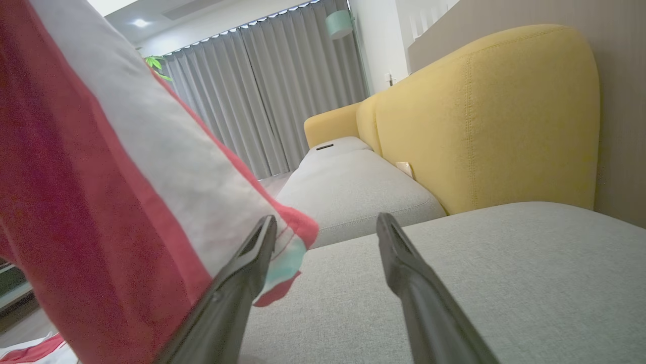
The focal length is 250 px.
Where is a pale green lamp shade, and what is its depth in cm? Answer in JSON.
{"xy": [337, 21], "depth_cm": 279.6}
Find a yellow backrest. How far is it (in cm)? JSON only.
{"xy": [487, 119], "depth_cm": 50.3}
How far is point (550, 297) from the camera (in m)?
0.237
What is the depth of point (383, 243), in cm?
9.7
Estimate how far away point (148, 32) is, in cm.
323.2
